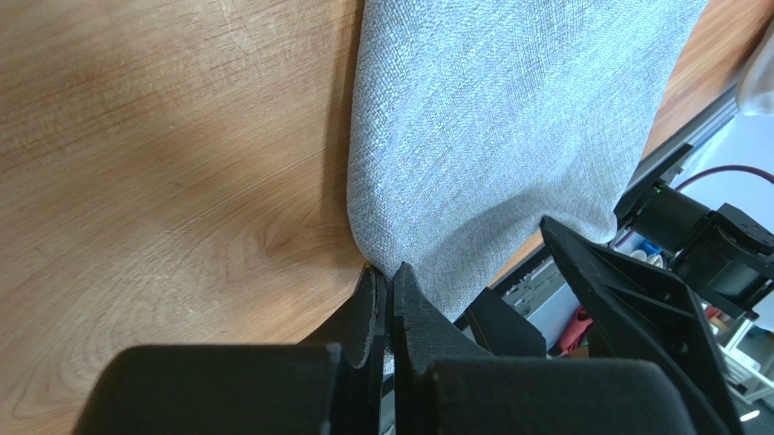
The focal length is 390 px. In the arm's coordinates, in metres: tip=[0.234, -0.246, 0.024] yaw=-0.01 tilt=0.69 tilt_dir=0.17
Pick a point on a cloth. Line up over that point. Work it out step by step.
Cloth: at (509, 88)
Spot straight below the gripper: (361, 242)
Error right in the image ~ 0.065 m
Error up in the image ~ 0.051 m
Image right, in the arm's axes = (cos(yaw), sin(yaw)) = (cos(-0.01), sin(-0.01)) = (1.000, -0.010)
Image up, in the arm's axes = (-sin(yaw), cos(yaw)) = (0.010, 1.000)
Move = error right * image right + error up * image up = 0.065 * (1.000, -0.010) + 0.051 * (0.010, 1.000) = (0.066, 0.050) m
New position = tip + move = (0.234, -0.246) + (0.066, 0.050) = (0.300, -0.196) m
Length of the move = sqrt(0.066**2 + 0.050**2) = 0.083 m
Lined up before moving (within 0.02 m)? 0.083 >= 0.02, so no
